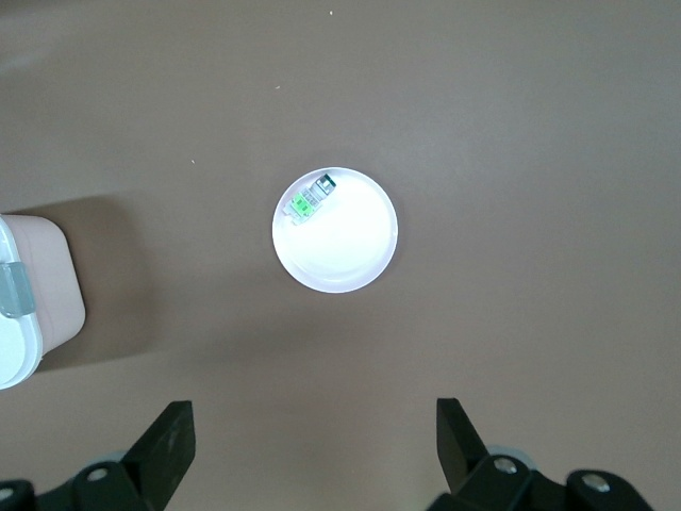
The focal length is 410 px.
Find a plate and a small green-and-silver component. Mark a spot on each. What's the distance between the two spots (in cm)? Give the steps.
Plate: pixel (336, 252), depth ≈ 62.3 cm
Small green-and-silver component: pixel (305, 201), depth ≈ 59.1 cm
Difference in the image plane ≈ 8.5 cm
Depth difference = 62.3 - 59.1 = 3.2 cm
Total distance = √(difference in the image plane² + depth difference²) = √(8.5² + 3.2²) = 9.1 cm
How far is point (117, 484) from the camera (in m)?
0.099
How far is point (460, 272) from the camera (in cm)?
62.4
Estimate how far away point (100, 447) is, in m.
0.680
